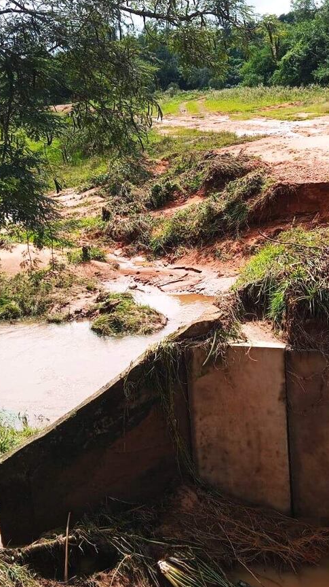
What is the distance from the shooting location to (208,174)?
1584 centimetres

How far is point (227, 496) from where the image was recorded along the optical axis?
6.10 metres

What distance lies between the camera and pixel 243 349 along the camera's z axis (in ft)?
18.8

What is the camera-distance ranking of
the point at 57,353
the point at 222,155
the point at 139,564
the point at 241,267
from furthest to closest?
the point at 222,155, the point at 241,267, the point at 57,353, the point at 139,564

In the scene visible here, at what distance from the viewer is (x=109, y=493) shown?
6.01 m

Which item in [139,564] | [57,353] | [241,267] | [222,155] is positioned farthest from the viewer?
[222,155]

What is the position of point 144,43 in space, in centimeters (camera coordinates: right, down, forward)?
(-20, -248, 637)

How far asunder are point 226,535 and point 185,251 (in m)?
9.09

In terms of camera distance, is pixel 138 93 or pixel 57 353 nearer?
pixel 138 93

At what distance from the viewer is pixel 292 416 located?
18.8ft

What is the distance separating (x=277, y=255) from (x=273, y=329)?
95 cm

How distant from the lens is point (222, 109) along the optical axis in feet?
99.2

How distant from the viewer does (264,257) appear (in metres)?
6.82

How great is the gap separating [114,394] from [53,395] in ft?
10.8

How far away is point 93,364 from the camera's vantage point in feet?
32.1

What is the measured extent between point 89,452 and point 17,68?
136 inches

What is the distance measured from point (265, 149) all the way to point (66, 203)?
257 inches

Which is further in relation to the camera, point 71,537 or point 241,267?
point 241,267

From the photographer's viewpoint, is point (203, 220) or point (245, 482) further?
point (203, 220)

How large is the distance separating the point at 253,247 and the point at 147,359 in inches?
267

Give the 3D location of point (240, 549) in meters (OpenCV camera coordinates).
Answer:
(0.63, 2.09, 5.55)

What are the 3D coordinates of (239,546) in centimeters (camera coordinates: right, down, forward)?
(62, 208, 560)

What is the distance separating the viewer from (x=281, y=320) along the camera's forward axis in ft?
19.3
